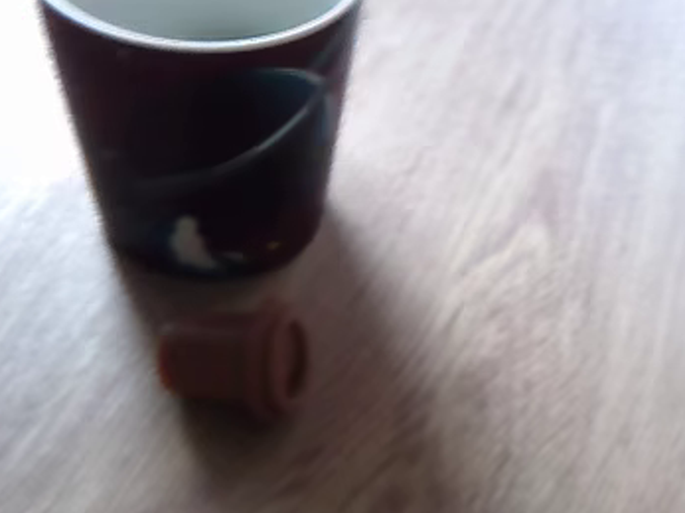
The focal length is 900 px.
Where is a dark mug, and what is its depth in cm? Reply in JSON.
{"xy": [200, 10], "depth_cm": 26.6}
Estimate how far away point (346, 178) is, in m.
0.292
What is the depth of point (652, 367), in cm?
25.2
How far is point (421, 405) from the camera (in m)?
0.238
